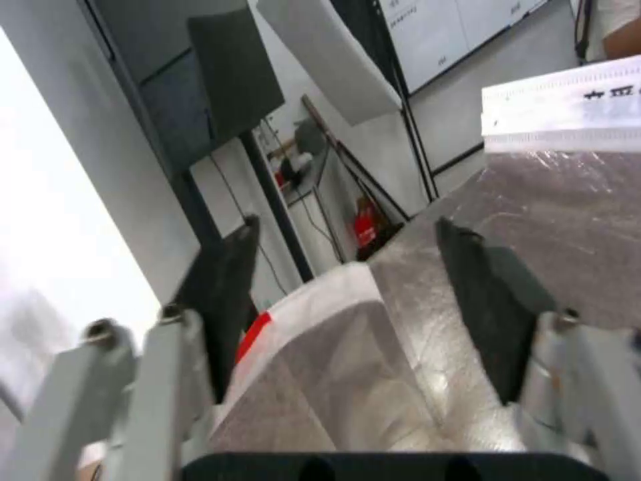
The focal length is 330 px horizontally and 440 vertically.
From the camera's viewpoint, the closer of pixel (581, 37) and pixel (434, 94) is pixel (581, 37).
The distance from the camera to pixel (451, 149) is two hundred ninety-five centimetres.
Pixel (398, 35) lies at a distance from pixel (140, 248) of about two hundred thirty-six centimetres.
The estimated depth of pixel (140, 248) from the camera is seventy-four centimetres.
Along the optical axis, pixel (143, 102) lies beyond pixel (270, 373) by thirty-nine centimetres.
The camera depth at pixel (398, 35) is two hundred fifty centimetres.
